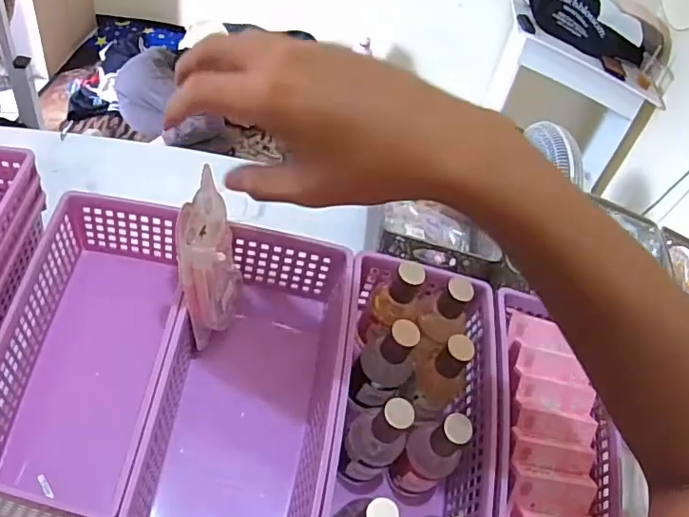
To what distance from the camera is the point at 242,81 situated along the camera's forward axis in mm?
274

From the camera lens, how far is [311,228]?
549 millimetres

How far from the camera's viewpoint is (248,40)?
28.5cm

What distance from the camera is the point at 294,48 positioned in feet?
0.894

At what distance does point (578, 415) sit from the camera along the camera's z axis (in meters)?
0.430

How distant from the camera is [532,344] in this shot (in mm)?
454

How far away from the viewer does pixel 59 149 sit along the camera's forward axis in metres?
0.550
